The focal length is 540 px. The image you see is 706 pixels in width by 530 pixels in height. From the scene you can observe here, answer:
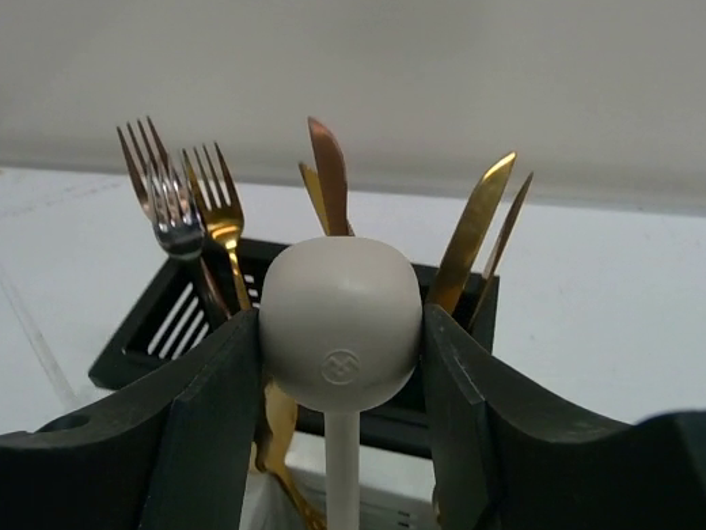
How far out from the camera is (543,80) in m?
0.469

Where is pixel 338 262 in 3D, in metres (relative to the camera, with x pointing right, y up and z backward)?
(-0.004, 0.001, -0.137)

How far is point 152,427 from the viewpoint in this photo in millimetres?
72

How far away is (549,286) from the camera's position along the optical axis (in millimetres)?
446

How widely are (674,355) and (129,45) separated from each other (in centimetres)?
55.0

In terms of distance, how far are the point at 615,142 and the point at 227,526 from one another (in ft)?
1.678

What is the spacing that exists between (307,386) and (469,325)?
14.5cm

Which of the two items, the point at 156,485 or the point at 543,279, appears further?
the point at 543,279

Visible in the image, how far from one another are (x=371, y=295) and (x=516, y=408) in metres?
0.059

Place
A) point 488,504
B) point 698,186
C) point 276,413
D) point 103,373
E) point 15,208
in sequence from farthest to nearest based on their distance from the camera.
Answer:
1. point 15,208
2. point 698,186
3. point 103,373
4. point 276,413
5. point 488,504

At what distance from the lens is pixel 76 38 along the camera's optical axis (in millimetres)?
522

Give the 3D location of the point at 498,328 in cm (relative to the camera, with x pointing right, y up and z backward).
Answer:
(11.4, -4.9, -42.0)

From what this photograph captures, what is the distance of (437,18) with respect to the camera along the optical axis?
44.5 cm

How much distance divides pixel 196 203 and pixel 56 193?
14.54 inches

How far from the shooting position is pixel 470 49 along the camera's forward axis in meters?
0.460

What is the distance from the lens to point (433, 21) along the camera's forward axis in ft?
1.468

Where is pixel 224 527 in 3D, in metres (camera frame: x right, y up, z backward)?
(-0.024, -0.049, -0.102)

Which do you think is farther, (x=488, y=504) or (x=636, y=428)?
(x=488, y=504)

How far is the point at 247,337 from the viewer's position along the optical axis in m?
0.124

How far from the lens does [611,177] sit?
1.742 ft

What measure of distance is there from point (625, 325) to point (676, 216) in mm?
155

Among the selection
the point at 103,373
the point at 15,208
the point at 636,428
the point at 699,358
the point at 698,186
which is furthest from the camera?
the point at 15,208

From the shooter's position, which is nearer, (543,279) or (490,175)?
(490,175)
